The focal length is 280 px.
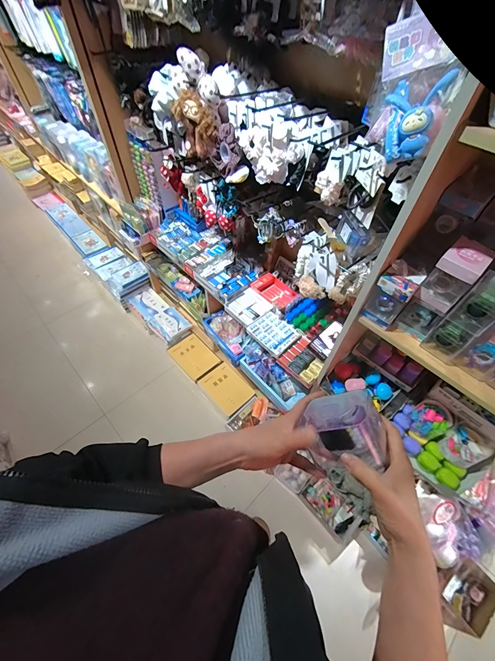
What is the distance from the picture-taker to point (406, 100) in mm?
406

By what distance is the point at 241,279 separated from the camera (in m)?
1.141

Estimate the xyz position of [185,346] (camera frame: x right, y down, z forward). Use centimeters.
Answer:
(-35.7, 9.1, 160.9)

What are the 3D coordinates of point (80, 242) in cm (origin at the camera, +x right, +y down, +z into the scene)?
(-129.0, -68.1, 217.8)

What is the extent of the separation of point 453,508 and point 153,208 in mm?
1769

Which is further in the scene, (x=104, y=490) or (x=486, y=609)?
(x=486, y=609)

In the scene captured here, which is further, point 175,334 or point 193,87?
point 175,334

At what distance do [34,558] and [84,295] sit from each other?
7.144ft

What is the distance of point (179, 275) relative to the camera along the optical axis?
4.788 ft

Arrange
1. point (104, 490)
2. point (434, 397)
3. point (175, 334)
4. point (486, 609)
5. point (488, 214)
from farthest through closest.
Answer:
point (175, 334) > point (486, 609) > point (434, 397) > point (488, 214) > point (104, 490)

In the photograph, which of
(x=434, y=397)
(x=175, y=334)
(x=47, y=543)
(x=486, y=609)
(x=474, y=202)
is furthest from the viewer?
(x=175, y=334)

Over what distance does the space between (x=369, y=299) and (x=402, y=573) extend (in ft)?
1.492

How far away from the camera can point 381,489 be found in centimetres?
30.3

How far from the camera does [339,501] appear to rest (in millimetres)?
1272

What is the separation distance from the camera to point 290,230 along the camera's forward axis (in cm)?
82.0

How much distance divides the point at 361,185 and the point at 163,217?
101.7 centimetres

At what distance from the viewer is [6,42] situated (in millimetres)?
1600

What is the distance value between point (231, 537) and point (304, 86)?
964mm

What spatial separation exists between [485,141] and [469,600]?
1.439 m

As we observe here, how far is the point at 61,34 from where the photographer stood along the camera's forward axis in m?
1.114

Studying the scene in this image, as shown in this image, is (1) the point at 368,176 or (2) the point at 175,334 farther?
(2) the point at 175,334

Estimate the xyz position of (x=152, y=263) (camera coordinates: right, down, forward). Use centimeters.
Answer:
(-53.5, -37.8, 158.7)

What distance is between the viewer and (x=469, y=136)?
0.345 m
